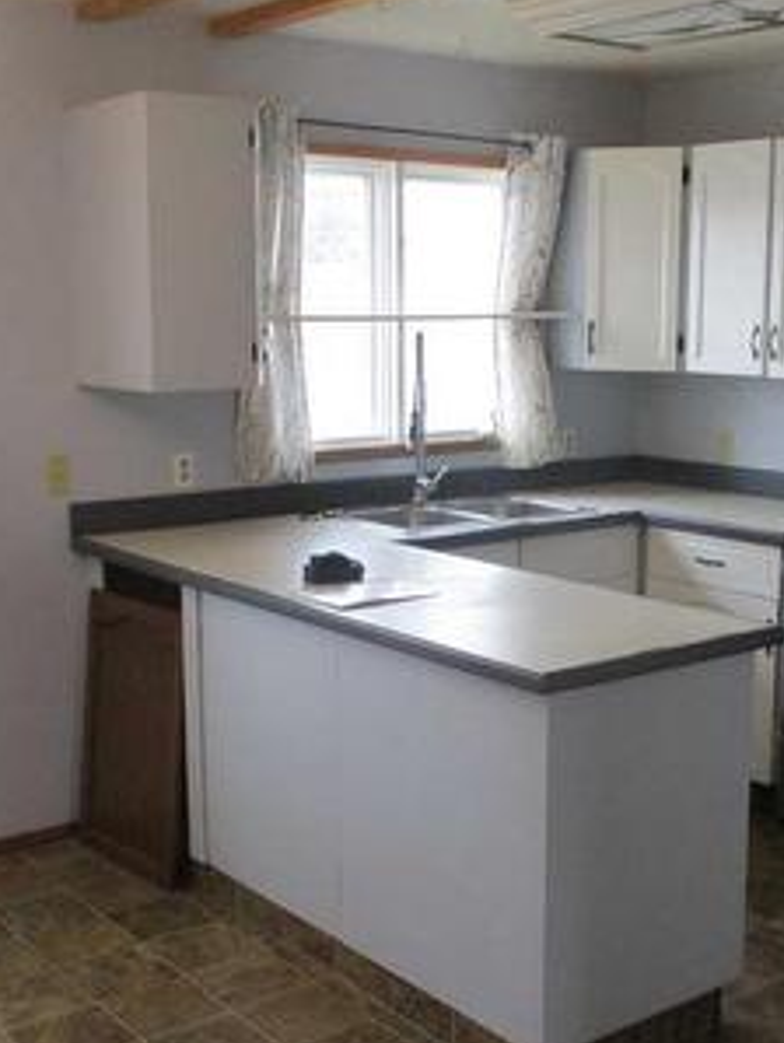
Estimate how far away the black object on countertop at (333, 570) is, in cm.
358.5
